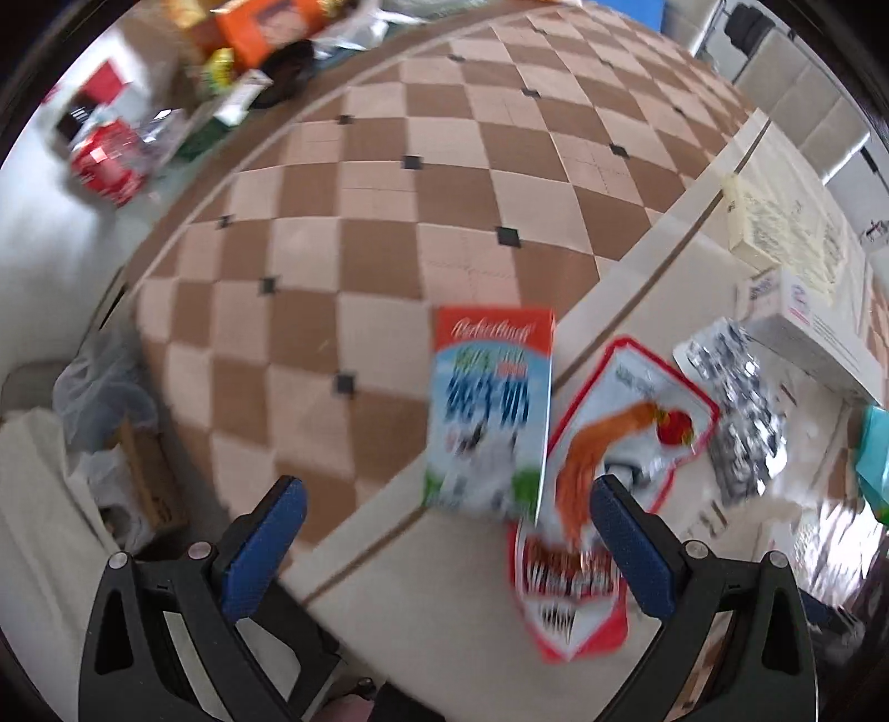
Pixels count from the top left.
- Determine whether the small milk carton is wider than 0.03 meters.
- yes
- Before I go further, how long is the small milk carton? No need to be exact.
- about 0.09 meters
